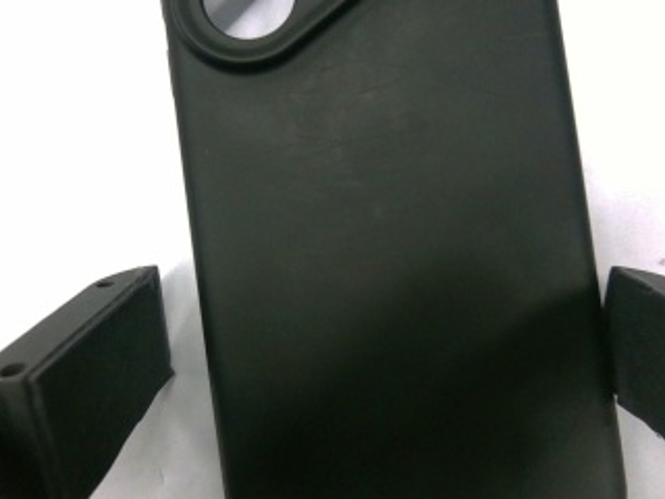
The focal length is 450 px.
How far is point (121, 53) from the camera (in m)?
0.10
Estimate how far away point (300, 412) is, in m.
0.08
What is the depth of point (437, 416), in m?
0.08
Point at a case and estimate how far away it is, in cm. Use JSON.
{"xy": [391, 258], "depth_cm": 8.0}
